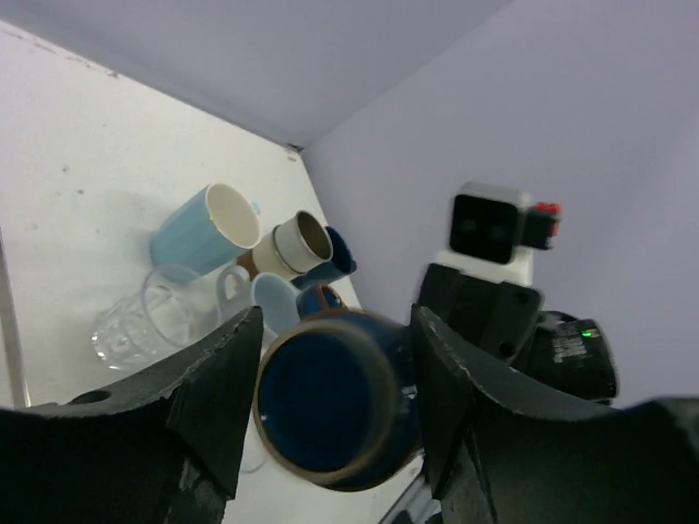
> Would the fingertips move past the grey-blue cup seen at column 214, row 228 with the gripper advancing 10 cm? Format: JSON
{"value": false}
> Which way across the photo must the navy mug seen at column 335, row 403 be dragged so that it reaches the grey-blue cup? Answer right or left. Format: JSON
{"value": "left"}
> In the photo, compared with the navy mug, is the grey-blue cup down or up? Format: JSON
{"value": "up"}
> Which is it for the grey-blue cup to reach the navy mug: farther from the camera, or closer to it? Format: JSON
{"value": "closer"}
